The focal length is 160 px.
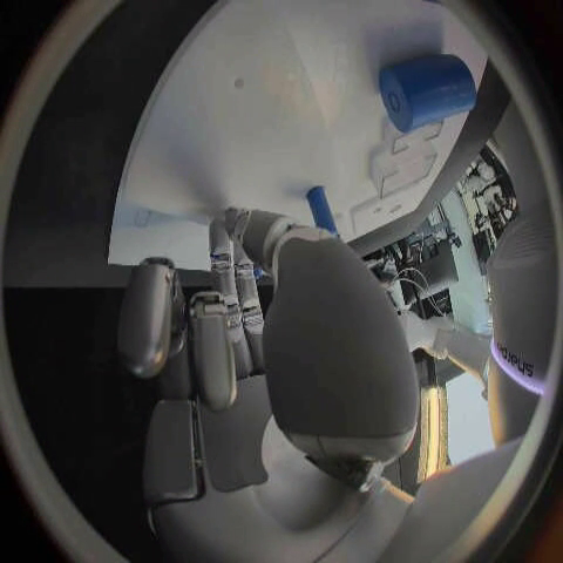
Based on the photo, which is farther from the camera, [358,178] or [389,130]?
[358,178]

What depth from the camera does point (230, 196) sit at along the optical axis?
12.0 centimetres

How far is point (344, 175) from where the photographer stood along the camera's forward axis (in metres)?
0.14

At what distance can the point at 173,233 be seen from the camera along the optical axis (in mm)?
134

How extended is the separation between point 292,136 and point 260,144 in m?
0.02

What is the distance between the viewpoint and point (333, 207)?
7.30 inches

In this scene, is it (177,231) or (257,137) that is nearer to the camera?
(257,137)

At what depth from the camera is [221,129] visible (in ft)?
0.23

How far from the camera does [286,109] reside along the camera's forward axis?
0.228 ft

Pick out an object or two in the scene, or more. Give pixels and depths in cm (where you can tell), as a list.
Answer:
- board [271,116]: 7.2 cm
- blue cylinder [425,87]
- small blue peg [318,211]: 12.4 cm

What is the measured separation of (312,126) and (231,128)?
0.170 ft

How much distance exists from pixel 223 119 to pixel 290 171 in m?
0.07

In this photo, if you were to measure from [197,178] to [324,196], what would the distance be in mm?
102

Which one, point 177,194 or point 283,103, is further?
point 177,194

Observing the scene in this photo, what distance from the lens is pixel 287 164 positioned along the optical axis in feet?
0.36

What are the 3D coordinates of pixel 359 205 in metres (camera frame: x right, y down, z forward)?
(0.115, -0.084, 0.194)

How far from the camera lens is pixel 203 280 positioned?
12.56 inches

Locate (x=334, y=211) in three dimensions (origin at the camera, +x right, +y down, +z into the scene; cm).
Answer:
(7.7, -7.5, 19.6)
